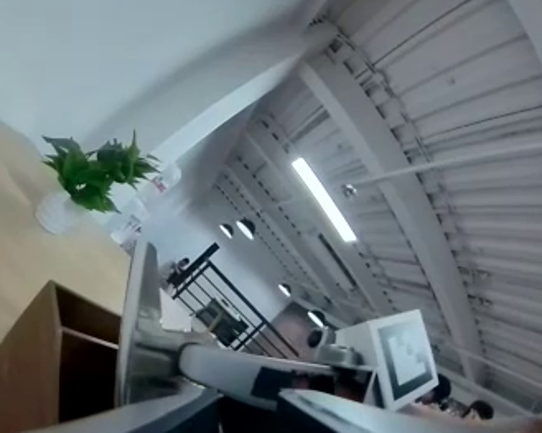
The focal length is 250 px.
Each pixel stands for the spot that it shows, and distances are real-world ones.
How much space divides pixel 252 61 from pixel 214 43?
1.006 feet

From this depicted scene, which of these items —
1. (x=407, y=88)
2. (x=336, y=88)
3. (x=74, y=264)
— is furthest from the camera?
(x=336, y=88)

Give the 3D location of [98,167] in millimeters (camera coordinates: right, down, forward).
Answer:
(-342, -112, 445)

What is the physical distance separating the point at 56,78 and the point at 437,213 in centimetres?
285.0

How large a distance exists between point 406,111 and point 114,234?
8.271 ft

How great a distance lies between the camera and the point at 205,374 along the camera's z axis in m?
0.127

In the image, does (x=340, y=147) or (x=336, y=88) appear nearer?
(x=336, y=88)

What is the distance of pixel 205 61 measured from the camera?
4.586ft

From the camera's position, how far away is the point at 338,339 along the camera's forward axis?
0.183 metres

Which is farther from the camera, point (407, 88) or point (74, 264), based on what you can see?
point (407, 88)

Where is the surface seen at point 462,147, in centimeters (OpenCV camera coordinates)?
(144.0, -58.0, 168.0)

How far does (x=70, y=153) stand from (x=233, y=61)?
4.576ft

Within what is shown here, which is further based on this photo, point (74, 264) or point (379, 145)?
point (379, 145)

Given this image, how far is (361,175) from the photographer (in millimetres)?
2812

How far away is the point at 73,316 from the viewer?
0.560ft

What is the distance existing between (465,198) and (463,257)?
28.52 inches

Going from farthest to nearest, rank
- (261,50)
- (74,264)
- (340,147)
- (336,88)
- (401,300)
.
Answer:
(401,300) → (340,147) → (336,88) → (261,50) → (74,264)

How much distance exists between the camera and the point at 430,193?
2.179 meters

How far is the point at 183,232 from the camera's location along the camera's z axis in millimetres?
4246

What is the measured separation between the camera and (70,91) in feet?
2.536

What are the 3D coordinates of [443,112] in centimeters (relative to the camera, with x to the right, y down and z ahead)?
(125.3, -80.4, 163.9)

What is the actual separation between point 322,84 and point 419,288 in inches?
116.21

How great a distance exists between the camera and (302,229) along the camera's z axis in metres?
4.228
